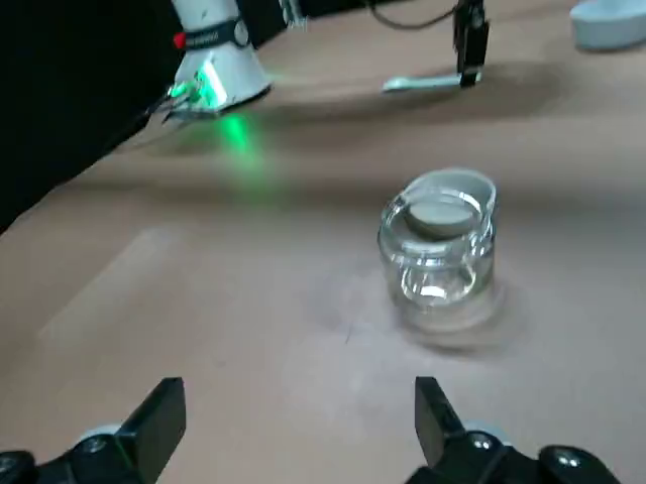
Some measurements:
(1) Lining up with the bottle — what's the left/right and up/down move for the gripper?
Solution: right: 9.1 cm, up: 3.2 cm
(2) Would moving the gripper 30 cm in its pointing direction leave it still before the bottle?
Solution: nope
